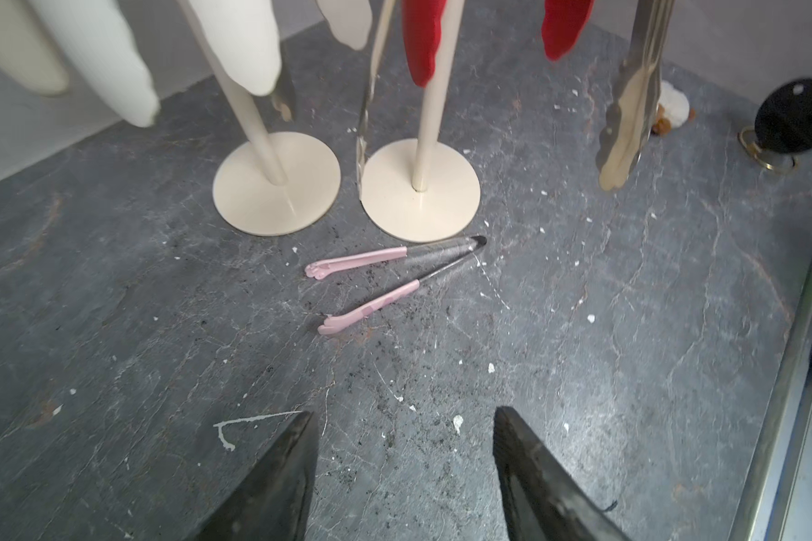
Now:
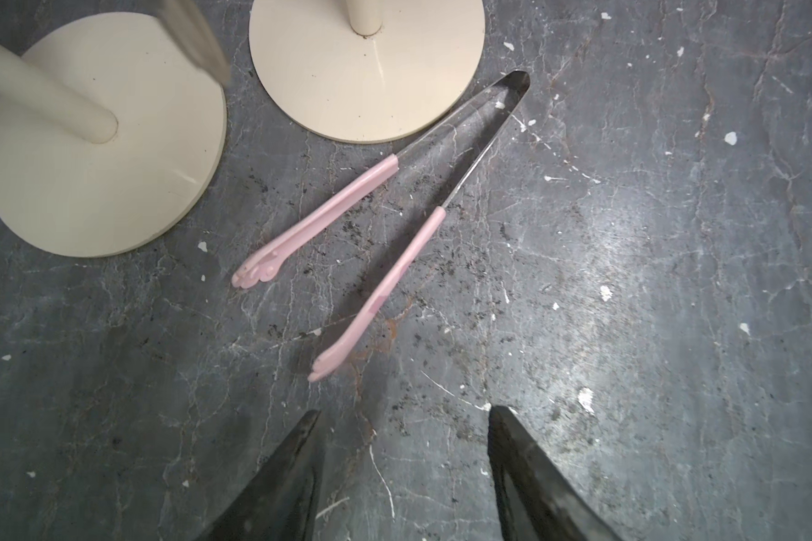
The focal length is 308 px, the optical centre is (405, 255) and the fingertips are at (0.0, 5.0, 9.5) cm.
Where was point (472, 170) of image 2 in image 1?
[442, 270]
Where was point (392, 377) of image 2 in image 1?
[357, 357]
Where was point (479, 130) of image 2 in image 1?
[454, 255]
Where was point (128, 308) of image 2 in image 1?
[245, 261]
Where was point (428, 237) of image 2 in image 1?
[406, 292]
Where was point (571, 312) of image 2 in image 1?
[468, 369]
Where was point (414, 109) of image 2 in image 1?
[427, 232]
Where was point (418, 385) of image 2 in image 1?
[368, 368]
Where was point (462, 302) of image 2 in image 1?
[410, 336]
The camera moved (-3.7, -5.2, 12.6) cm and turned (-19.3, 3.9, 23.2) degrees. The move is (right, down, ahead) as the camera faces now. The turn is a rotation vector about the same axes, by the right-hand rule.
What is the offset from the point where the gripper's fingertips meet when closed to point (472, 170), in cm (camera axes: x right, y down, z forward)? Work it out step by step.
In image 1: (442, 270)
Lens distortion: small
Corrected for the turn = (442, 270) rotated by (19.3, -3.9, -23.2) degrees = (404, 154)
Disparity in x = 404 - 472 = -68 px
Pixels from centre = 404 - 405 = -1 px
Depth = (focal length * move right - pixels from centre * move ahead) / disparity = (308 * (-3.7) - (-1) * 12.6) / (-68) = (-1139.6 - (-12.6)) / (-68) = -1127 / (-68) = 16.6 cm
Right of the camera ~ 3.6 cm
Down from the camera ~ -4.3 cm
From the fingertips = (right, down, depth) - fingertips = (3.6, -4.3, 16.6) - (0.0, 5.0, 9.5) = (3.6, -9.3, 7.1) cm
Between the fingers? no
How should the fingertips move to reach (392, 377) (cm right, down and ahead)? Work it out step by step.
In image 1: (357, 357)
Lens distortion: small
Corrected for the turn = (357, 357) rotated by (19.3, -3.9, -23.2) degrees = (361, 267)
Disparity in y = 267 - 377 = -110 px
Pixels from centre = 267 - 255 = 12 px
Depth = (focal length * move down - pixels from centre * move ahead) / disparity = (308 * (-5.2) - 12 * 12.6) / (-110) = (-1601.6 - 151.2) / (-110) = -1752.8 / (-110) = 15.9 cm
Right of the camera ~ -0.7 cm
Down from the camera ~ 5.9 cm
From the fingertips = (right, down, depth) - fingertips = (-0.7, 5.9, 15.9) - (0.0, 5.0, 9.5) = (-0.7, 0.9, 6.4) cm
Between the fingers? no
